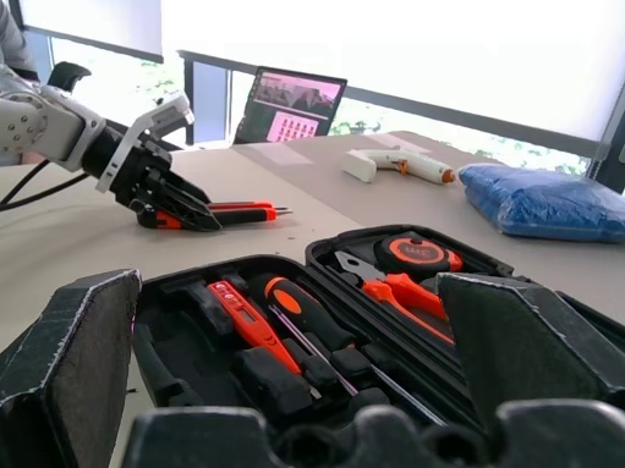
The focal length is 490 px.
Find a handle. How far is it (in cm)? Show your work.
Position in the image: (283, 292)
Edges: (296, 324), (317, 300)
Size in pixels = sqrt((317 - 296)^2 + (324 - 300)^2) = 32 px
True size ≈ 2.2 cm
Distance from the camera = focal length * true size / size in pixels = 490 * 2.2 / 32 = 33.7 cm
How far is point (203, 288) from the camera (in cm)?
34.1
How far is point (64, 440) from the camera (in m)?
0.061
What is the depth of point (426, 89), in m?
0.951
